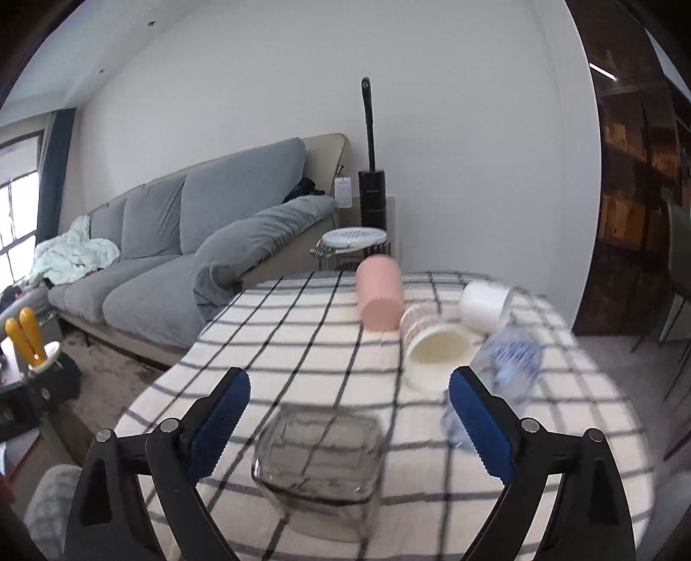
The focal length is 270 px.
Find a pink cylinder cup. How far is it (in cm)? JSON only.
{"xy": [380, 298], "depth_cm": 32.8}
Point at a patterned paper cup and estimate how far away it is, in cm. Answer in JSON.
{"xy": [434, 345], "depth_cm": 23.8}
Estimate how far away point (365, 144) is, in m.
1.145
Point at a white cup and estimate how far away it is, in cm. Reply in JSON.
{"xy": [484, 307], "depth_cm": 30.2}
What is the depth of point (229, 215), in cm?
109.8
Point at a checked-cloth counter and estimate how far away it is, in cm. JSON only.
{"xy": [302, 345], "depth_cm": 33.7}
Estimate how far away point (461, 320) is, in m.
0.340
